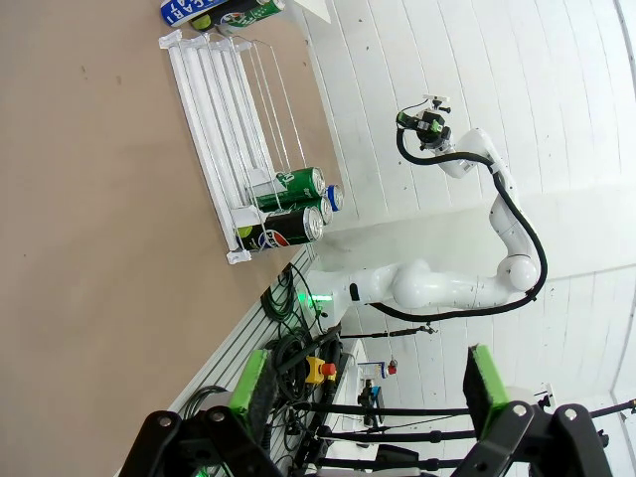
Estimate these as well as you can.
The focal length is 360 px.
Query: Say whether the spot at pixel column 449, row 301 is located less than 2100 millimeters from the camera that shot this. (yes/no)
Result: Yes
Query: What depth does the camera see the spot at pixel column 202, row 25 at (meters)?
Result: 0.521 meters
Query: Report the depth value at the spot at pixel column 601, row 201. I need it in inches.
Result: 63.6 inches
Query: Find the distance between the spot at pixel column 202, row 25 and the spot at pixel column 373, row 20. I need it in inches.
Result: 60.7 inches
